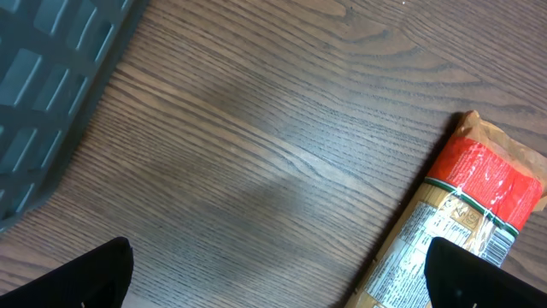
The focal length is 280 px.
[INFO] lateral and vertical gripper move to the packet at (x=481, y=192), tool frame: Right: 6.1 inches and down: 1.7 inches.
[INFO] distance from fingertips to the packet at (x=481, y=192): 7.4 inches.
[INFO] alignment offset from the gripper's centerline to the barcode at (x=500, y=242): Right: 6.7 inches and down: 3.1 inches.
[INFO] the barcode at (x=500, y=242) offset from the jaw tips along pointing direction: 3.4 inches.
